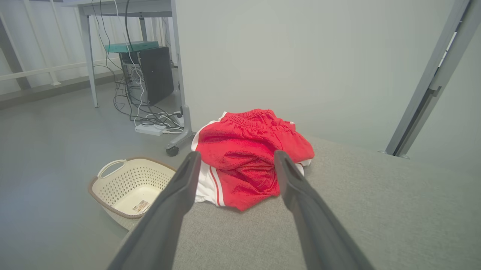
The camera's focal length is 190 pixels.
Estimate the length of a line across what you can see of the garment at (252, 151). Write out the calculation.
Physical span ≈ 17.2 cm
Edge pixels: (250, 111), (256, 203)
Span in pixels = √((256 − 250)² + (203 − 111)²) = 92 px
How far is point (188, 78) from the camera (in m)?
0.953
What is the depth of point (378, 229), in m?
0.255
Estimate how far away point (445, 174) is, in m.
0.373
